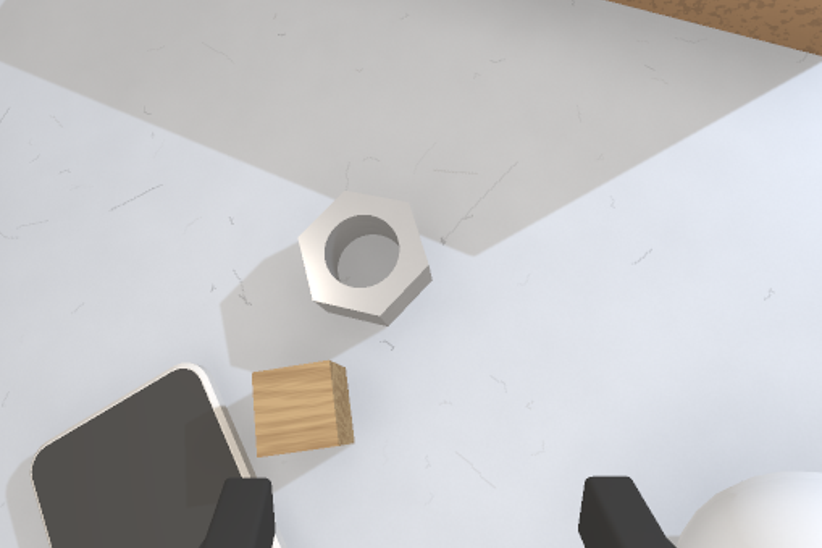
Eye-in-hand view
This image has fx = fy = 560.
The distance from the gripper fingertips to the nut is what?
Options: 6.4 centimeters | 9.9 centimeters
9.9 centimeters
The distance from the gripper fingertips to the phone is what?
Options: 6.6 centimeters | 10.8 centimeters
10.8 centimeters
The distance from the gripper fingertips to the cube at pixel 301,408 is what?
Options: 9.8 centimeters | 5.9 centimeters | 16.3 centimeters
5.9 centimeters
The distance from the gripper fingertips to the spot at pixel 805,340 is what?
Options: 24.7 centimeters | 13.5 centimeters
13.5 centimeters
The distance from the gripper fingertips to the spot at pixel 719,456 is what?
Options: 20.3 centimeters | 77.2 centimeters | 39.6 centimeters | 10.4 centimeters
10.4 centimeters
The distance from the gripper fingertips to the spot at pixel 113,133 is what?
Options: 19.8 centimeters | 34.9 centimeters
19.8 centimeters
